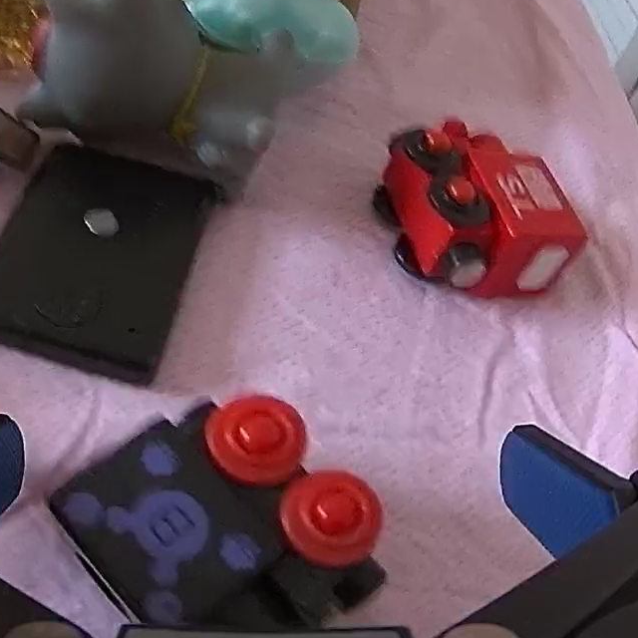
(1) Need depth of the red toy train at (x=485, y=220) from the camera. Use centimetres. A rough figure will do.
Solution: approx. 19 centimetres
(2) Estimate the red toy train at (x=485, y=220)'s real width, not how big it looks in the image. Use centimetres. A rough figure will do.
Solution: approx. 6 centimetres
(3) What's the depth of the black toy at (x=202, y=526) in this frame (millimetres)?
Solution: approx. 126 millimetres
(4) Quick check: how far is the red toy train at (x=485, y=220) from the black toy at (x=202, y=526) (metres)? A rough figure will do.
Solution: approx. 0.11 metres
